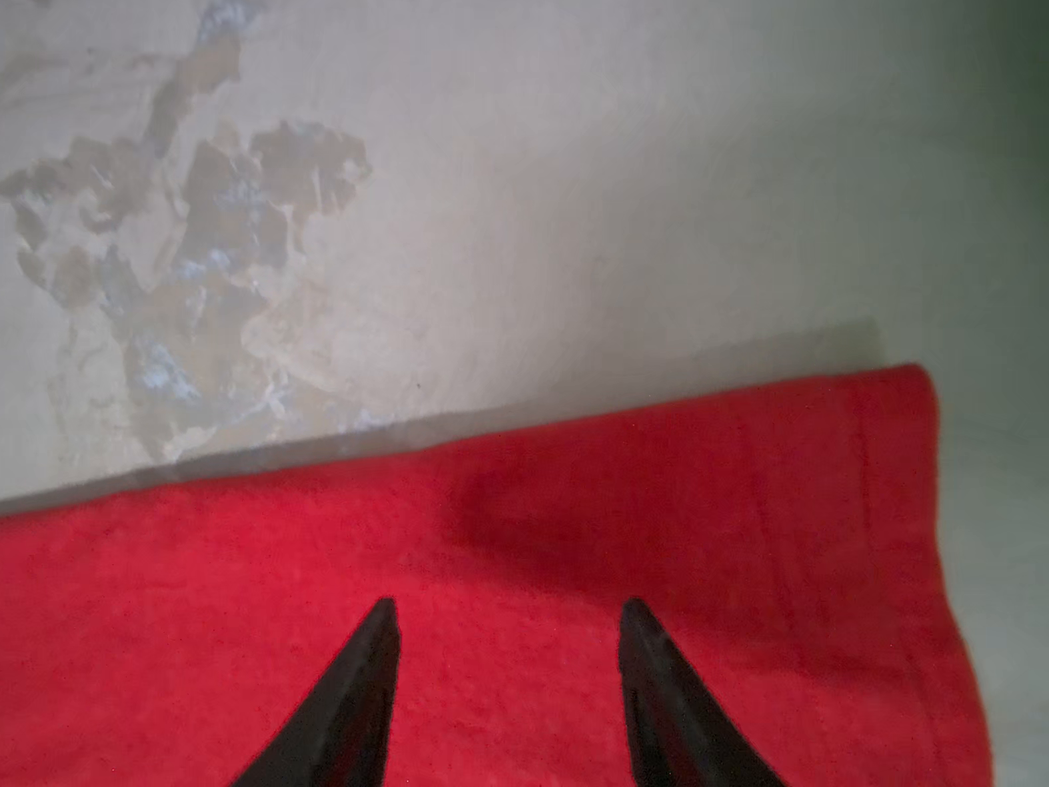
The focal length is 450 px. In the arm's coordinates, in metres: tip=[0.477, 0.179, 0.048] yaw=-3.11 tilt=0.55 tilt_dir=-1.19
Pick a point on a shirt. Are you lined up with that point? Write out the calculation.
Shirt: pixel (499, 541)
Spot straight below the gripper: (521, 594)
Offset right in the image: about -0.006 m
Offset up in the image: about 0.012 m
Image right, in the arm's axes = (cos(yaw), sin(yaw)) = (cos(-3.11), sin(-3.11)) = (-1.000, -0.032)
Image up, in the arm's axes = (-sin(yaw), cos(yaw)) = (0.032, -1.000)
Move = offset right * image right + offset up * image up = -0.006 * (-1.000, -0.032) + 0.012 * (0.032, -1.000) = (0.006, -0.012) m
Goal = tip + move = (0.477, 0.179) + (0.006, -0.012) = (0.483, 0.167) m
Distance to move = sqrt(0.006^2 + (-0.012)^2) = 0.013 m
Lined up (within 0.02 m)? 0.013 < 0.02, so yes
